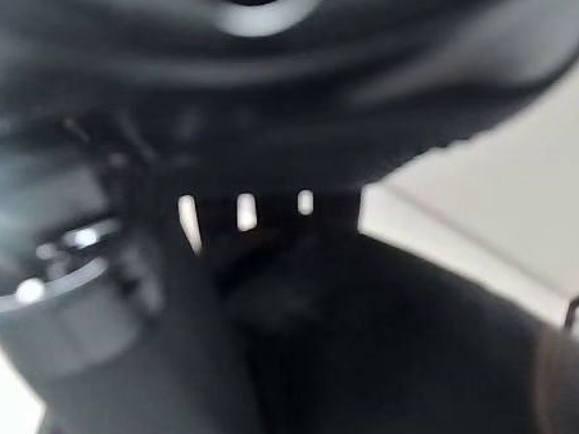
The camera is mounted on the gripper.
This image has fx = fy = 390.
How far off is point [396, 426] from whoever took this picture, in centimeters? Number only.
10.0
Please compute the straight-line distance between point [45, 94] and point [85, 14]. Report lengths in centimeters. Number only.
1.5
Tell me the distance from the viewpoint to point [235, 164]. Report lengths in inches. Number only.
3.1
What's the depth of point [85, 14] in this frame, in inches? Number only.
2.2
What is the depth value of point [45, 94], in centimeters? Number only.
6.1
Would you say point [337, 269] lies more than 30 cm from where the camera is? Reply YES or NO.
NO
